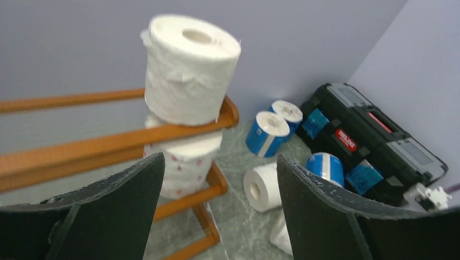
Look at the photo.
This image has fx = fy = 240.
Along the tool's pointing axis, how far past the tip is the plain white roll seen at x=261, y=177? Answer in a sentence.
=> I'd say 18.5 cm.
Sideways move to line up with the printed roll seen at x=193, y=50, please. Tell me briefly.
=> Roughly 3.4 cm left.
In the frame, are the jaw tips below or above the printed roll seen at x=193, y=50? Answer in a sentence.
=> The jaw tips appear below the printed roll seen at x=193, y=50 in the frame.
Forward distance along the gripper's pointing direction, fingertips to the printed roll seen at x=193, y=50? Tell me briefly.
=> 14.8 cm ahead.
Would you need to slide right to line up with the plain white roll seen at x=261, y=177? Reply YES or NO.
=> YES
